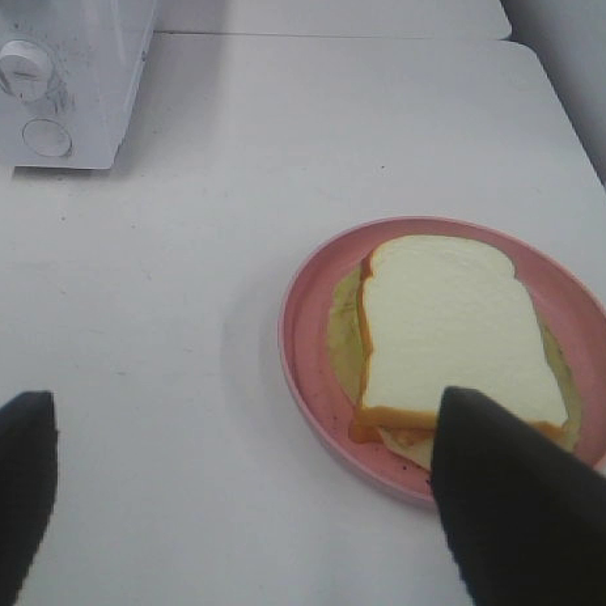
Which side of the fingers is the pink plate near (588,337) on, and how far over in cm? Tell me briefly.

22.0 cm to the right, roughly.

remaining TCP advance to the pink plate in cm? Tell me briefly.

I'd say 26.5 cm.

